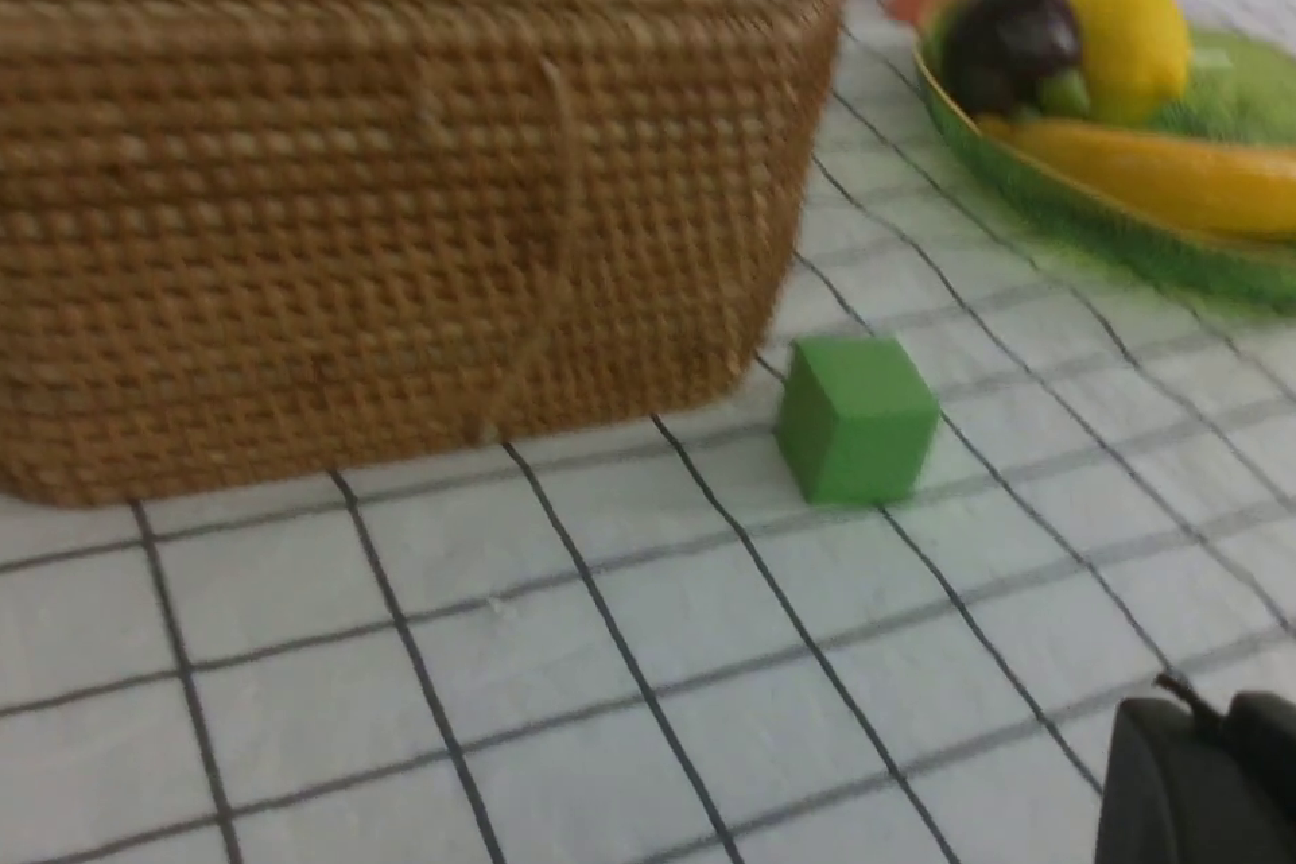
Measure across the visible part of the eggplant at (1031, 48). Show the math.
Actual size ≈ 6.1 cm
Edge pixels: (941, 50), (1081, 47)
Size in the image = √((1081 - 941)² + (50 - 47)²) = 140 px
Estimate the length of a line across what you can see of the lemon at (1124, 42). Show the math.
Actual size ≈ 5.0 cm
Edge pixels: (1083, 54), (1187, 26)
Size in the image = √((1187 - 1083)² + (54 - 26)²) = 108 px
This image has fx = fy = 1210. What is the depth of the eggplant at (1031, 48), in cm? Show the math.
Depth = focal length · actual size / size in the image = 1210 · 6.1 / 140 = 52.7 cm
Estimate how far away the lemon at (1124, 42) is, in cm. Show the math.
Depth = focal length · actual size / size in the image = 1210 · 5.0 / 108 = 56.0 cm
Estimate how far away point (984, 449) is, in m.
0.390
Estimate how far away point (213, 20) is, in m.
0.242
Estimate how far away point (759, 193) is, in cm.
33.2
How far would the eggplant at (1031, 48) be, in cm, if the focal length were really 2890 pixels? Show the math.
Depth = focal length · actual size / size in the image = 2890 · 6.1 / 140 = 125.9 cm
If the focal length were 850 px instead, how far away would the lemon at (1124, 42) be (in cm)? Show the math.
Depth = focal length · actual size / size in the image = 850 · 5.0 / 108 = 39.4 cm
